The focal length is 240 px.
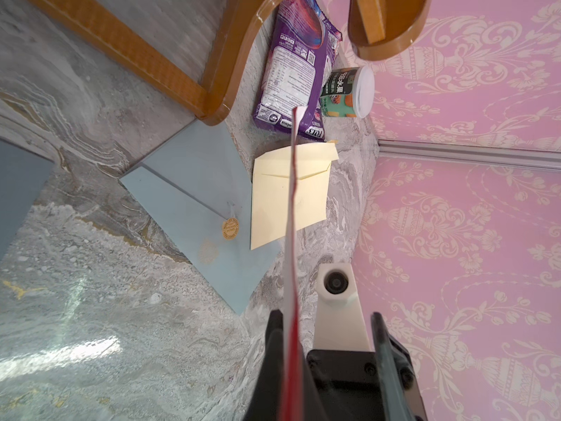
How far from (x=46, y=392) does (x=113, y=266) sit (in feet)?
0.29

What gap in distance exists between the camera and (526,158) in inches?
22.16

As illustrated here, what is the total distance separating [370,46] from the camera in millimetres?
129

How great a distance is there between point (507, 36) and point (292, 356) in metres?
0.49

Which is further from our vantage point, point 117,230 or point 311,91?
point 311,91

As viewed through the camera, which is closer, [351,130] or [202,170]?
[202,170]

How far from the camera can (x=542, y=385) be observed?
498 millimetres

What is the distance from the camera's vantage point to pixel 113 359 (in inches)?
8.00

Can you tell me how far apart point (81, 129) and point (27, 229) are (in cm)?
6.6

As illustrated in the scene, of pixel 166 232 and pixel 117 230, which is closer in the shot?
pixel 117 230

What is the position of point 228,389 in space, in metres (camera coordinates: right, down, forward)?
(-0.073, 0.238, 0.339)

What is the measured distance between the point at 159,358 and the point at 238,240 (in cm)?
13.6

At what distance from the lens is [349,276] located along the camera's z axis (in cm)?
21.7

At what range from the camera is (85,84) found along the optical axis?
0.15m

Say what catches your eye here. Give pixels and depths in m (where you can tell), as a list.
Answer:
- paper (292, 219)
- grey-blue envelope (198, 205): 0.238 m
- purple bag (297, 66): 0.273 m
- small cup (347, 91): 0.341 m
- cream envelope (272, 199): 0.332 m

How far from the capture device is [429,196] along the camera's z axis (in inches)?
26.63

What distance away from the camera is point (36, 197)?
147mm

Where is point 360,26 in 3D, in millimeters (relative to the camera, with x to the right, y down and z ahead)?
(45, -96, 129)
